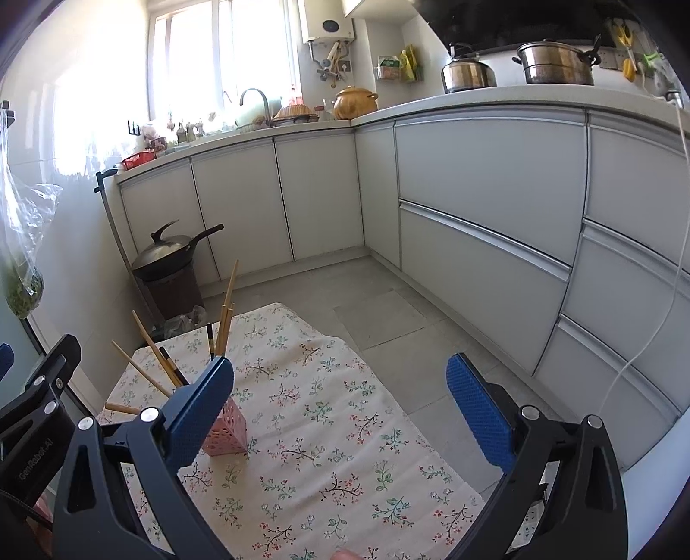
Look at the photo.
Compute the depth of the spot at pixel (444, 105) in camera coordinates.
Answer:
56.8cm.
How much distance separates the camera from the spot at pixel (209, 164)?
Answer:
102.4cm.
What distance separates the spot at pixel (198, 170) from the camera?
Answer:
101.7cm.
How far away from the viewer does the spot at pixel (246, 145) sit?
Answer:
105.0cm.
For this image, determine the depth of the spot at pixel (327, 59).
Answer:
130.5cm.
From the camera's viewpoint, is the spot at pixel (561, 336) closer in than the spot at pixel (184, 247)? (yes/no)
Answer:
Yes.
